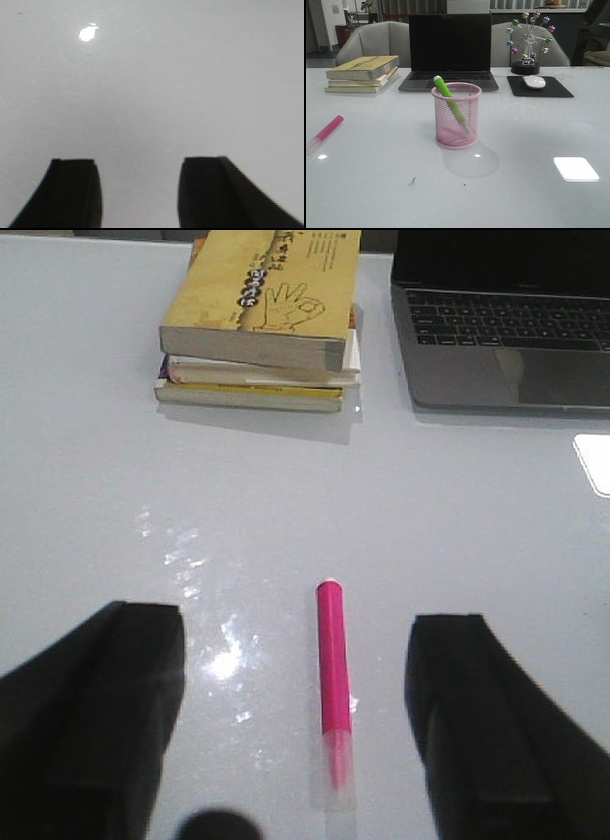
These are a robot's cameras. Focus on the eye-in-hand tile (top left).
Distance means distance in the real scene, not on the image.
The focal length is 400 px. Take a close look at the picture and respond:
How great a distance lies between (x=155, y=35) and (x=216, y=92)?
83 millimetres

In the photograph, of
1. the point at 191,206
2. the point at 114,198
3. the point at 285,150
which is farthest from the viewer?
the point at 285,150

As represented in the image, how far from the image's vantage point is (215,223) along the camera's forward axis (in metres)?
0.089

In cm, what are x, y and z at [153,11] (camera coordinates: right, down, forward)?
(0.2, -10.5, 40.5)

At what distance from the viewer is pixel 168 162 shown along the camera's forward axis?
0.354 m

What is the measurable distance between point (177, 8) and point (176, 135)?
0.446 feet

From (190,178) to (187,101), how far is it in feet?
0.887

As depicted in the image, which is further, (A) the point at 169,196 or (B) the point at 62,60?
(B) the point at 62,60

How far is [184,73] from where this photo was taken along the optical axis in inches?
15.08

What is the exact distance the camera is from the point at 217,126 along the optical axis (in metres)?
0.367

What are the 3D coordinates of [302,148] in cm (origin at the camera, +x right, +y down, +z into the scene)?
(13.2, 3.0, 36.5)

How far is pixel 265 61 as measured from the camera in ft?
1.287

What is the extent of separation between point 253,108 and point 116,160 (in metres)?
0.135

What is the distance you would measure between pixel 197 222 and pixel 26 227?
0.036 m

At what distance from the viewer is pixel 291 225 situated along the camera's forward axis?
8.3 centimetres

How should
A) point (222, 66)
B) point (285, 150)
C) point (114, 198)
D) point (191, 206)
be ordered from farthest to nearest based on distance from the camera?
point (222, 66) → point (285, 150) → point (114, 198) → point (191, 206)

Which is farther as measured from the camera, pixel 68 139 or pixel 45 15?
pixel 45 15

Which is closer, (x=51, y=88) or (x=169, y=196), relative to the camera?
(x=169, y=196)

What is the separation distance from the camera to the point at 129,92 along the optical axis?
373mm

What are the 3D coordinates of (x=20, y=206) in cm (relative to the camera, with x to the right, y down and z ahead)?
(-10.9, 7.6, 33.5)

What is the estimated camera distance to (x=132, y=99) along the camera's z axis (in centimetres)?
37.1

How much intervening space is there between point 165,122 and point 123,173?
0.196ft

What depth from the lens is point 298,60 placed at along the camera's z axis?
395 mm
